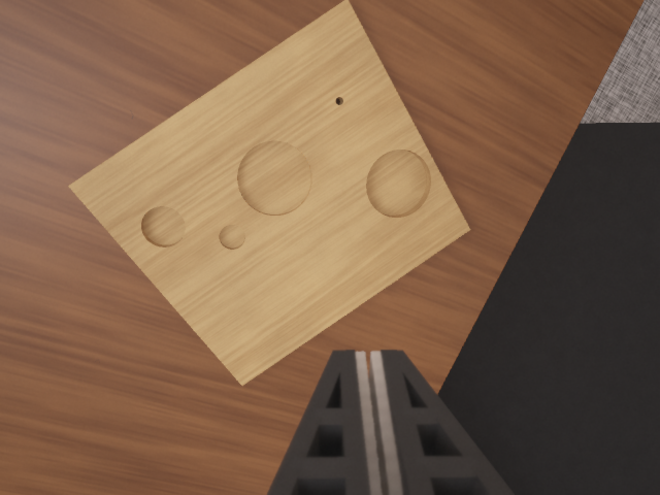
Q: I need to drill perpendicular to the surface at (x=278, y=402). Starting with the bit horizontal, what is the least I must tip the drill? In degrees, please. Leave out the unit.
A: 90
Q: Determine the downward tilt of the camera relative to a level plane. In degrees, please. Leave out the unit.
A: 71
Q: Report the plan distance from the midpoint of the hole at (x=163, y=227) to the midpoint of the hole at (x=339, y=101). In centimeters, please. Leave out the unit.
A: 12
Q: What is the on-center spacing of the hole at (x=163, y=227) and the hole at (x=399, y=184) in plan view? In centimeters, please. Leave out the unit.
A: 14
